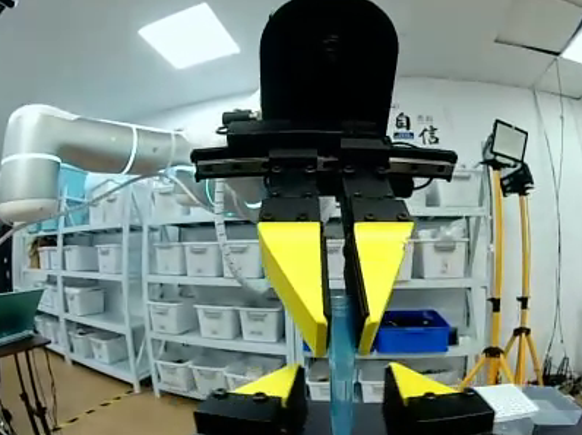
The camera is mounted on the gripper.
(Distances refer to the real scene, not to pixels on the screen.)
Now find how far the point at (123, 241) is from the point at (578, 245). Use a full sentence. In the real scene, the point at (578, 245) and the point at (123, 241) are separated by 3.71 m, point to point.
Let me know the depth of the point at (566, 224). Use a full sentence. In camera coordinates, the point at (566, 224) has a depth of 1.77 m.
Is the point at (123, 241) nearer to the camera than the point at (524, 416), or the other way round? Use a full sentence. Of the point at (524, 416) and the point at (123, 241), nearest the camera position is the point at (524, 416).
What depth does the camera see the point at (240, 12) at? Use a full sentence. From where the picture was taken, the point at (240, 12) is about 1.71 m away.
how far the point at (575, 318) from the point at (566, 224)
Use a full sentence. The point at (575, 318) and the point at (566, 224) sit about 0.82 m from each other.
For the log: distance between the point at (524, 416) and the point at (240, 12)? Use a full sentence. From the point at (524, 416) to the point at (240, 12) it is 2.31 m.
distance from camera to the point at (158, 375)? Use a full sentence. The camera's distance to the point at (158, 375) comes out to 2.06 m.
